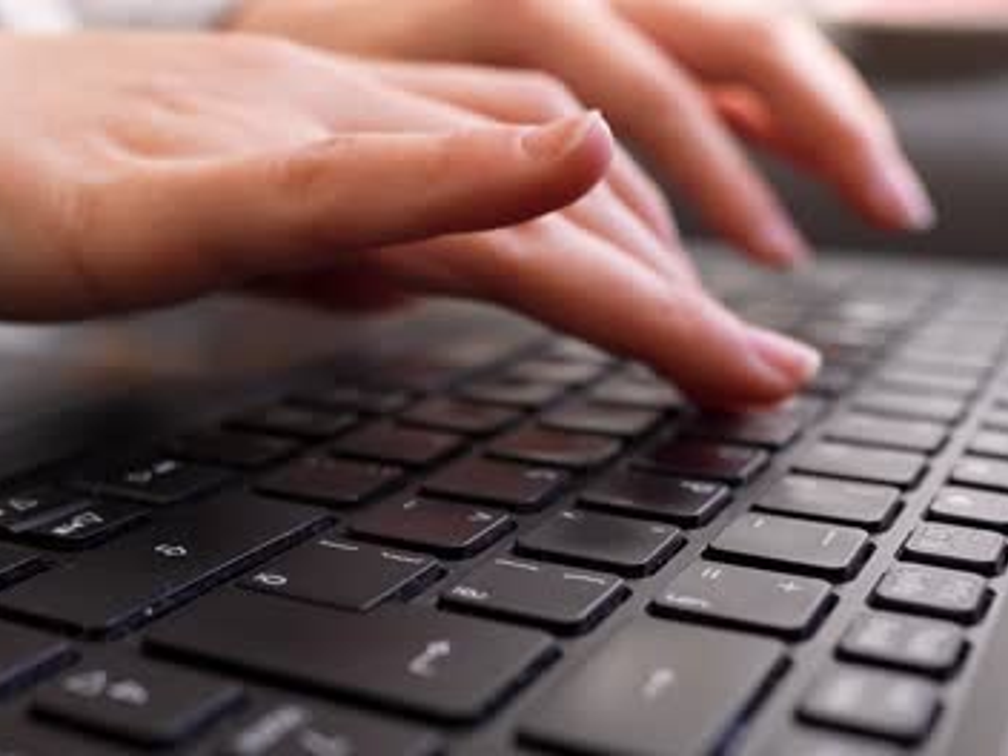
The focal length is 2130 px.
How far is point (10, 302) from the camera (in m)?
0.250
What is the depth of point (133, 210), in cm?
24.0
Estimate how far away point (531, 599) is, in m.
0.188
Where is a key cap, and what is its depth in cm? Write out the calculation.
Pixel: (362, 651)
Edge pixels: (156, 628), (551, 660)
Span in pixels = √((551 - 156)² + (660 - 628)²) = 396 px
Physical span ≈ 3.3 cm
Depth = focal length × physical span / span in pixels = 2130 × 3.3 / 396 = 17.8 cm
